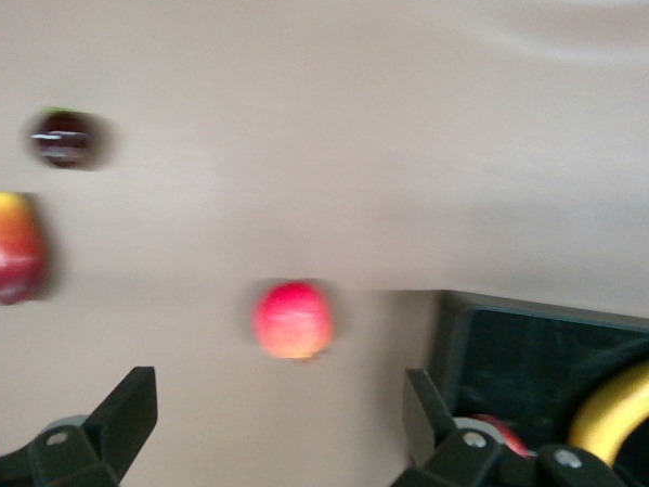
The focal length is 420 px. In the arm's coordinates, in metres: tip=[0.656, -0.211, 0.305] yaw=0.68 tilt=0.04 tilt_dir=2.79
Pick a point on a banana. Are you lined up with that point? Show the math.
Banana: at (617, 408)
Where the gripper would land: (302, 271)
Error right in the image ≈ 0.321 m
Error up in the image ≈ -0.142 m
Image right, in the arm's axes = (cos(yaw), sin(yaw)) = (cos(0.68), sin(0.68)) = (0.778, 0.629)
Image up, in the arm's axes = (-sin(yaw), cos(yaw)) = (-0.629, 0.778)
Move = error right × image right + error up × image up = 0.321 × (0.778, 0.629) + (-0.142) × (-0.629, 0.778) = (0.339, 0.091) m
New position = tip + move = (0.656, -0.211) + (0.339, 0.091) = (0.995, -0.120) m
Length of the move = √(0.339² + 0.091²) = 0.351 m
Lined up (within 0.02 m)? 0.351 ≥ 0.02, so no
